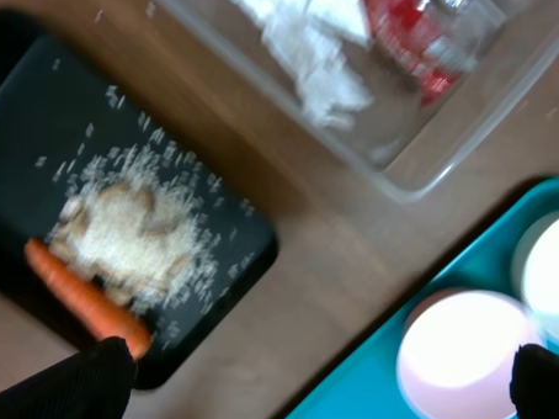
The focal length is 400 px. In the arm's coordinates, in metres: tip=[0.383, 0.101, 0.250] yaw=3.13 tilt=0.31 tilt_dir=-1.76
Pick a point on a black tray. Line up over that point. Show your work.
Black tray: at (17, 94)
Where the gripper would land: (307, 213)
Error right in the picture ≈ -0.232 m
Error up in the picture ≈ 0.096 m
Picture right, in the arm's axes = (cos(yaw), sin(yaw)) = (cos(3.13), sin(3.13)) = (-1.000, 0.012)
Picture up, in the arm's axes = (-sin(yaw), cos(yaw)) = (-0.012, -1.000)
Move = error right × picture right + error up × picture up = -0.232 × (-1.000, 0.012) + 0.096 × (-0.012, -1.000) = (0.231, -0.099) m
Target = tip + move = (0.383, 0.101) + (0.231, -0.099) = (0.614, 0.002) m
Distance to move = √(0.231² + (-0.099)²) = 0.251 m
Lined up before moving (within 0.02 m)? 0.251 ≥ 0.02, so no
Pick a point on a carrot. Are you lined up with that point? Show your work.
Carrot: at (105, 317)
Where the gripper would land: (307, 213)
Error right in the picture ≈ -0.167 m
Error up in the picture ≈ -0.083 m
Picture right, in the arm's axes = (cos(yaw), sin(yaw)) = (cos(3.13), sin(3.13)) = (-1.000, 0.012)
Picture up, in the arm's axes = (-sin(yaw), cos(yaw)) = (-0.012, -1.000)
Move = error right × picture right + error up × picture up = -0.167 × (-1.000, 0.012) + (-0.083) × (-0.012, -1.000) = (0.168, 0.081) m
Target = tip + move = (0.383, 0.101) + (0.168, 0.081) = (0.551, 0.182) m
Distance to move = √(0.168² + 0.081²) = 0.187 m
Lined up (within 0.02 m)? 0.187 ≥ 0.02, so no
